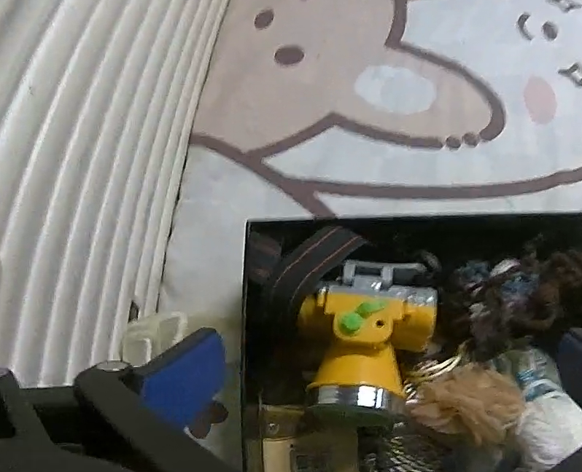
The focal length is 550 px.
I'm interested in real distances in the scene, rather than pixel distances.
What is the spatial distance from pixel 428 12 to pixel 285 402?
13.85 inches

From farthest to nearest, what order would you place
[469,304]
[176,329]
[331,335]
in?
[176,329] > [469,304] > [331,335]

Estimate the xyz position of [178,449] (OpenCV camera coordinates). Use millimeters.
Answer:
(-17, 31, 74)

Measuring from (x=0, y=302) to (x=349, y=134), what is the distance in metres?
0.281

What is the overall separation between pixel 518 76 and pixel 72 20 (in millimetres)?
349

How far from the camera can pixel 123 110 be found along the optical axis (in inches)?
11.30

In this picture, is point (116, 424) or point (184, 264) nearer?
point (116, 424)

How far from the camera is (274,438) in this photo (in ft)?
0.941

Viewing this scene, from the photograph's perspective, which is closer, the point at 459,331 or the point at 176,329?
the point at 459,331

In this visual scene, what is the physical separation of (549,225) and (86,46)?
26.4 centimetres

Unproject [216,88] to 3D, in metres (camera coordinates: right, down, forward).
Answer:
(-0.063, -0.117, 0.427)

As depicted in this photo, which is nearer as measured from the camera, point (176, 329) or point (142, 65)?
point (142, 65)

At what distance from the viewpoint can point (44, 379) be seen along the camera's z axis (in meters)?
0.215

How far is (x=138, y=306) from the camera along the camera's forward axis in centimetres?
33.2

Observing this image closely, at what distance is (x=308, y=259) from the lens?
0.912 ft

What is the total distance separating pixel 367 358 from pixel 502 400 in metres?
0.073

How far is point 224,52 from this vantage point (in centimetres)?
44.2

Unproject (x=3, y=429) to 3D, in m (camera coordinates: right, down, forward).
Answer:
(-0.053, 0.035, 0.084)

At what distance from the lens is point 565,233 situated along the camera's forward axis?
28.7 cm

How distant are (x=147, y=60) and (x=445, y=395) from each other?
0.834 feet

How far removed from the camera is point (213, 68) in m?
0.437

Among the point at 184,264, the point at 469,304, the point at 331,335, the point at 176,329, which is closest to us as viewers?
the point at 331,335

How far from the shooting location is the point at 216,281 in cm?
36.4
